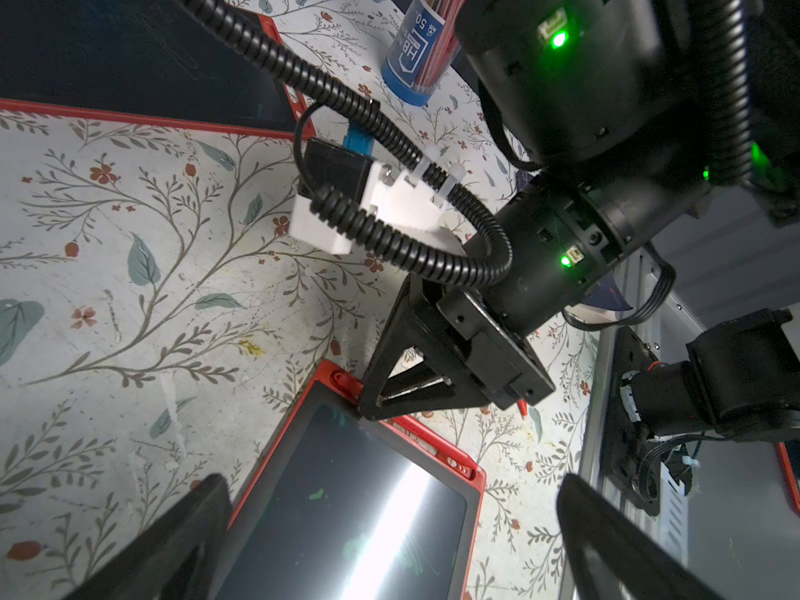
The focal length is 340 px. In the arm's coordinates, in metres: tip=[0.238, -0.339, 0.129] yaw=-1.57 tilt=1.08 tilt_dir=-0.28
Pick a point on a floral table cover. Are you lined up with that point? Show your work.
Floral table cover: pixel (129, 319)
Where the gripper would land, going straight down: (295, 502)
Offset right in the image: about -0.100 m
Offset up in the image: about 0.078 m
Image right, in the arm's axes = (cos(yaw), sin(yaw)) = (cos(-1.57), sin(-1.57)) = (0.001, -1.000)
Image up, in the arm's axes = (-sin(yaw), cos(yaw)) = (1.000, 0.001)
Move = offset right * image right + offset up * image up = -0.100 * (0.001, -1.000) + 0.078 * (1.000, 0.001) = (0.078, 0.100) m
New position = tip + move = (0.238, -0.339) + (0.078, 0.100) = (0.316, -0.239) m
Length of the move = sqrt(0.078^2 + 0.100^2) = 0.127 m
Lined up (within 0.02 m)? 0.127 >= 0.02, so no
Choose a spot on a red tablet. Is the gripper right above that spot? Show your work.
Red tablet: pixel (89, 59)
Where the gripper would land, going straight down: (295, 502)
Offset right in the image: about -0.175 m
Offset up in the image: about 0.235 m
Image right, in the arm's axes = (cos(yaw), sin(yaw)) = (cos(-1.57), sin(-1.57)) = (0.001, -1.000)
Image up, in the arm's axes = (-sin(yaw), cos(yaw)) = (1.000, 0.001)
Move = offset right * image right + offset up * image up = -0.175 * (0.001, -1.000) + 0.235 * (1.000, 0.001) = (0.235, 0.175) m
New position = tip + move = (0.238, -0.339) + (0.235, 0.175) = (0.473, -0.164) m
Length of the move = sqrt(0.235^2 + 0.175^2) = 0.293 m
Lined up (within 0.02 m)? 0.293 >= 0.02, so no
